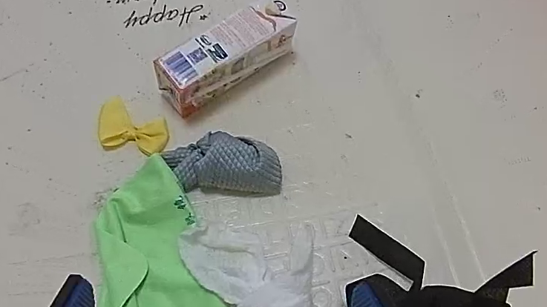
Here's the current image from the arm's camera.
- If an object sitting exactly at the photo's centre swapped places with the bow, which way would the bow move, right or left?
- Right
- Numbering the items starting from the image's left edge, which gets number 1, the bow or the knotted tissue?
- The bow
